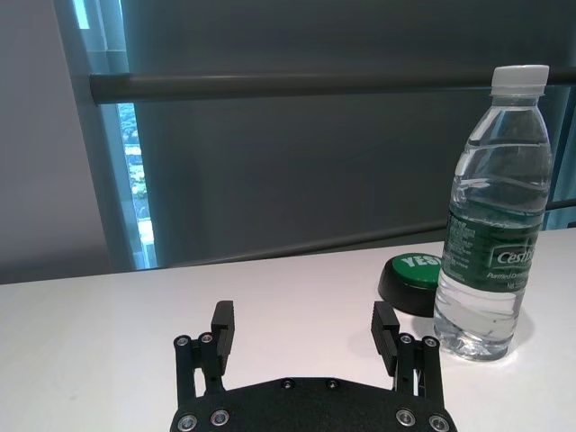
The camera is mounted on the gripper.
**Is the spot at pixel (439, 121) less than 40cm out from the lens? Answer in JSON.**
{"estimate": false}

**Where along the depth axis is the spot at pixel (211, 196), counting from the camera? Measure in centimetres. Answer in JSON.**
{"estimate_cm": 84.9}

**Estimate the distance from the camera to the spot at pixel (196, 26). Measure in centimetres. Answer in JSON.**
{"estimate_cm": 73.7}

**If I'm looking through this camera, how far away is the spot at pixel (267, 213)? Measure in centimetres. Answer in JSON.**
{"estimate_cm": 89.5}

**the depth at the spot at pixel (125, 24)? Measure in centimetres. Answer in JSON.**
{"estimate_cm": 70.3}

**depth of the spot at pixel (529, 33)
Measure in centimetres. Answer in JSON.**
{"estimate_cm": 94.1}

